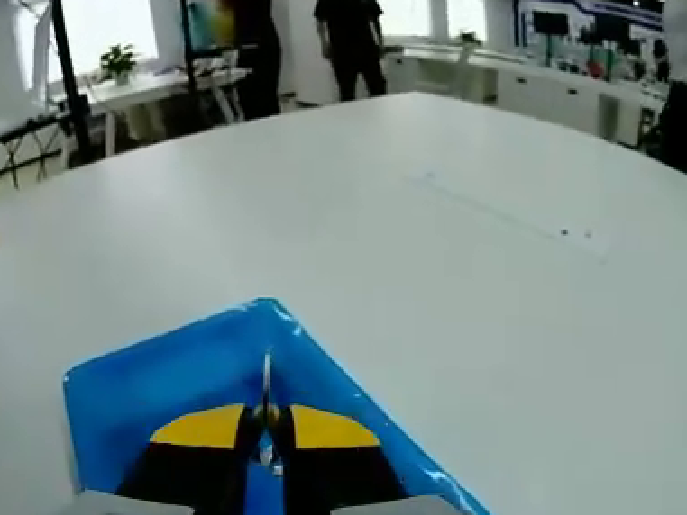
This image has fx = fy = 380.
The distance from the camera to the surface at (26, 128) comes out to 20.7 inches.
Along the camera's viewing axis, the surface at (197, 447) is 2.9 inches out.
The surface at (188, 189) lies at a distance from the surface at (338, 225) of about 8.8 inches.
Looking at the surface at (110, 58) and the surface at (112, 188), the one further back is the surface at (110, 58).
